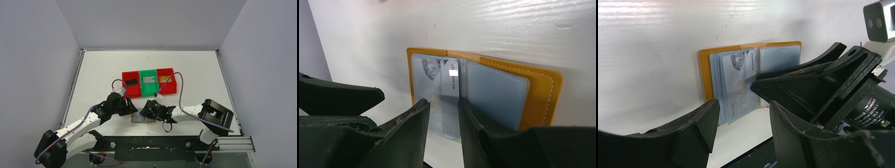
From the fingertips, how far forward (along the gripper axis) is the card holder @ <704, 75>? 4.1 centimetres
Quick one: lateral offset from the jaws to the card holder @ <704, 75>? Left 4.7 centimetres
